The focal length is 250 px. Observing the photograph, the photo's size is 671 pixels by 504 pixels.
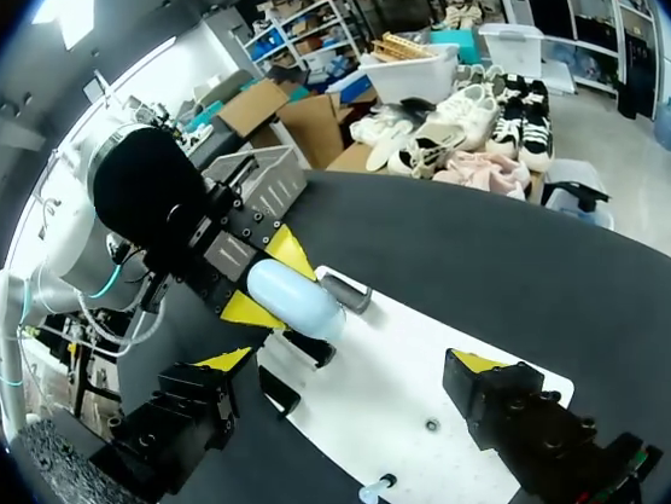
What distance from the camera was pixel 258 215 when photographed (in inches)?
5.95

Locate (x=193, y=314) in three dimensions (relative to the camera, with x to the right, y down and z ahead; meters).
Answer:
(-0.252, 0.108, 0.391)

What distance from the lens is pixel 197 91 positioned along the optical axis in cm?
325.5

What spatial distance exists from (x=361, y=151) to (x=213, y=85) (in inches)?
164.59

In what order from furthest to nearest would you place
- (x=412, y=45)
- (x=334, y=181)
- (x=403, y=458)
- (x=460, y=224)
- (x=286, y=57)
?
1. (x=286, y=57)
2. (x=412, y=45)
3. (x=334, y=181)
4. (x=460, y=224)
5. (x=403, y=458)

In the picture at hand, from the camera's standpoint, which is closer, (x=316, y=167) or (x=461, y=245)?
(x=461, y=245)

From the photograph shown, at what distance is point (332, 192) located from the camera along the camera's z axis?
401 millimetres

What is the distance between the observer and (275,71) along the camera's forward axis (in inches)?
133.99

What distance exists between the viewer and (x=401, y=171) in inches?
26.48

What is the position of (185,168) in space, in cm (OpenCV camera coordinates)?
(-10.2, -5.6, 14.3)

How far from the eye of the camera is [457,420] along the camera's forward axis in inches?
5.88

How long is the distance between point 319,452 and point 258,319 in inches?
6.55

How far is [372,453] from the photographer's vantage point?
16.1cm

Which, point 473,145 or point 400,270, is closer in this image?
point 400,270

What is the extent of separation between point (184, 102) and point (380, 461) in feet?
16.440

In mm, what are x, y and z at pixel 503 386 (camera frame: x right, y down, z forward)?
(52, 42, 59)

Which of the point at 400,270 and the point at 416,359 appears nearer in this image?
the point at 416,359

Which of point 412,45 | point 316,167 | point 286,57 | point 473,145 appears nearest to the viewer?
point 473,145

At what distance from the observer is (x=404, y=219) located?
0.994ft

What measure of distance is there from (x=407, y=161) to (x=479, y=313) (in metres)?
0.559

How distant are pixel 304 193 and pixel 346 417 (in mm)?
353

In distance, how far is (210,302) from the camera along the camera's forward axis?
0.432 feet

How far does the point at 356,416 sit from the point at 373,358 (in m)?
0.056
